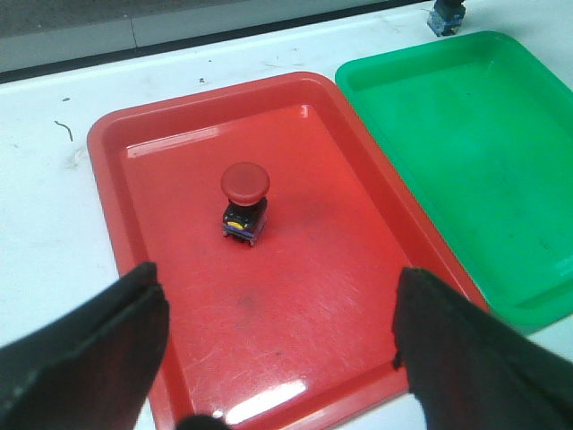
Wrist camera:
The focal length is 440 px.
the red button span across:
3.7 cm
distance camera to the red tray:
34.6 cm
